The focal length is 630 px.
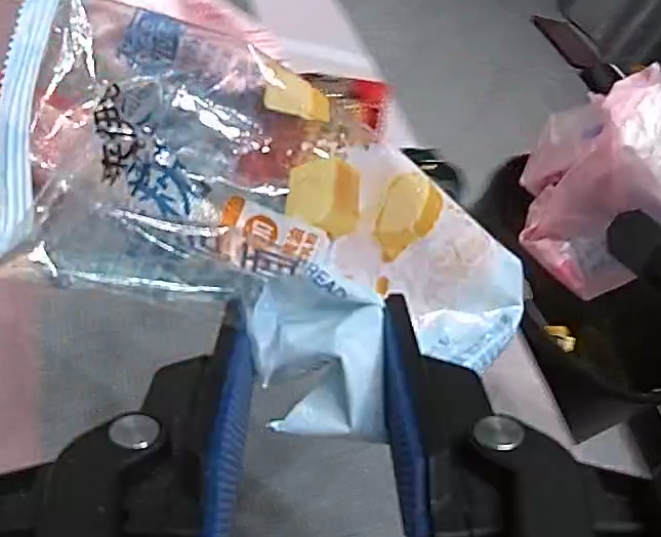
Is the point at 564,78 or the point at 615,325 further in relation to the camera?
the point at 564,78

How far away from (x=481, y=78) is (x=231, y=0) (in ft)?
4.034

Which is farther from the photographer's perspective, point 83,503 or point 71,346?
point 71,346

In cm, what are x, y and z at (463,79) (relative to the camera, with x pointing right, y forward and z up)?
(33.3, 148.6, 46.0)

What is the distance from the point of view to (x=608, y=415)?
38.9cm

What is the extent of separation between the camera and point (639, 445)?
3.203 ft

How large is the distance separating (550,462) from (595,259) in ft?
0.523

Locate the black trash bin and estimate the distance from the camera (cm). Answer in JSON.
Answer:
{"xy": [624, 349], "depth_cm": 51.0}

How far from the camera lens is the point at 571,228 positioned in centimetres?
21.3

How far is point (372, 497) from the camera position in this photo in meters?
0.264

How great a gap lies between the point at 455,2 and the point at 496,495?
1.934 m

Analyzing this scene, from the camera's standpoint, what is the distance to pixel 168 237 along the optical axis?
118mm

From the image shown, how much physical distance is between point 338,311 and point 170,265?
0.033 metres

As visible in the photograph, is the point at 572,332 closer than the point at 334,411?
No

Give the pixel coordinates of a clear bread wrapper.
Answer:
[235, 175]

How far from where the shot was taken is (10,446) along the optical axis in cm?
20.6

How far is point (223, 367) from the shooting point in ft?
0.324

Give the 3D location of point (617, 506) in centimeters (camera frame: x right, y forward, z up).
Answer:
(3.7, 7.3, -3.3)

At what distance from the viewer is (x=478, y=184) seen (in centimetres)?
123.1
